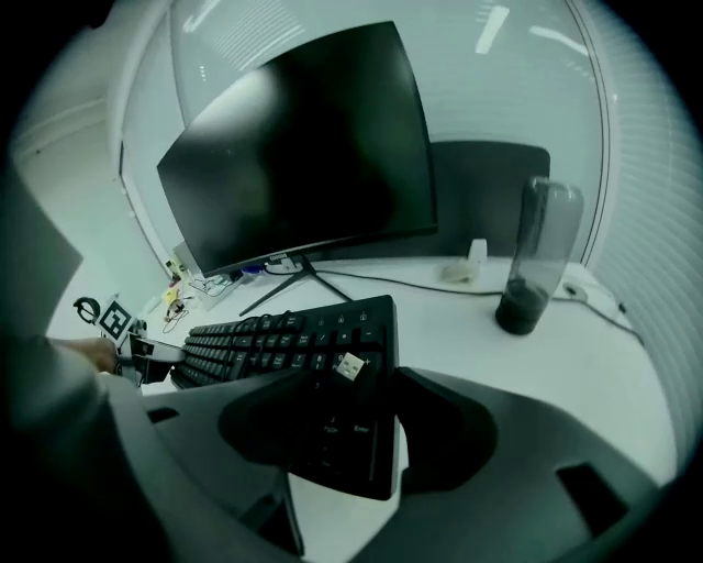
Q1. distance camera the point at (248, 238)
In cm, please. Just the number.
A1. 31

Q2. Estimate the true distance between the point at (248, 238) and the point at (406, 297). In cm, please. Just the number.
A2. 35

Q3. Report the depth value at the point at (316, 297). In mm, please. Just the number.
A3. 371

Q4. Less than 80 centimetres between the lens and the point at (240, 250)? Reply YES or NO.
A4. YES.

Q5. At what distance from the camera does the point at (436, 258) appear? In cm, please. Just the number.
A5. 37

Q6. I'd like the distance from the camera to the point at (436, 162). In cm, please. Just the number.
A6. 25

